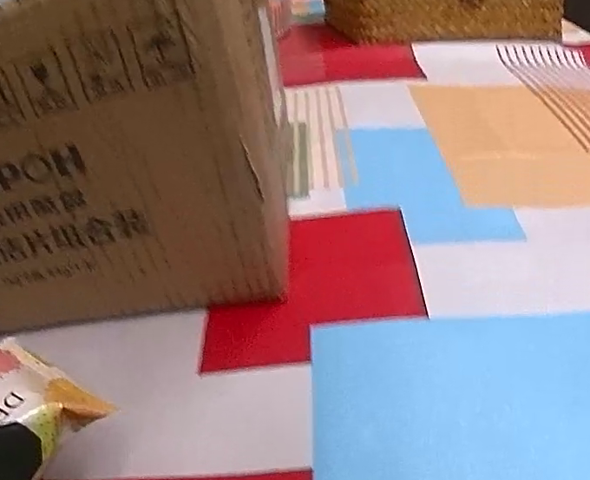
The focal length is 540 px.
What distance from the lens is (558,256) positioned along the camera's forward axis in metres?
0.239

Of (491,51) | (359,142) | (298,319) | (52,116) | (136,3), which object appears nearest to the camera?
(136,3)

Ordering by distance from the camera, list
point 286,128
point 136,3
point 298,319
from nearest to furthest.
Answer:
point 136,3
point 298,319
point 286,128

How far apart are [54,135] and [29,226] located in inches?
1.83

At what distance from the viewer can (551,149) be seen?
0.325 meters

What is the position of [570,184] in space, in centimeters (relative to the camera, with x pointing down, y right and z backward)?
(-4.2, 16.1, -29.0)

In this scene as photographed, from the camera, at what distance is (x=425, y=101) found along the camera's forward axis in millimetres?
400

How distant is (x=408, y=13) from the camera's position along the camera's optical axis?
518mm

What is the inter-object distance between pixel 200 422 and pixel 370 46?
0.451 meters

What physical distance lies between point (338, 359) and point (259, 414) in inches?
1.50

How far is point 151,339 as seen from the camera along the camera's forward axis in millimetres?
228

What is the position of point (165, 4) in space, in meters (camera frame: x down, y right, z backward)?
(-0.075, -0.038, -0.152)

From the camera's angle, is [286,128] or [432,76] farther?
[432,76]

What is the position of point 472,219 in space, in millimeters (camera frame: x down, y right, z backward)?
(-14, 91, -269)

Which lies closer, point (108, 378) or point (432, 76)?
point (108, 378)

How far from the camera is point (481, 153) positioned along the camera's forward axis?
0.326 metres

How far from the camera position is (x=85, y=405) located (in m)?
0.141

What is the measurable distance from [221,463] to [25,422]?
0.245 feet

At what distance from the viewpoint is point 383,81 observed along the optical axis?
0.444 metres

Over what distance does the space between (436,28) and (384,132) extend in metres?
0.246

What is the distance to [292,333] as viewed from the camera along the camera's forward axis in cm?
21.8

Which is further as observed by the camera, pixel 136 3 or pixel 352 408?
pixel 352 408
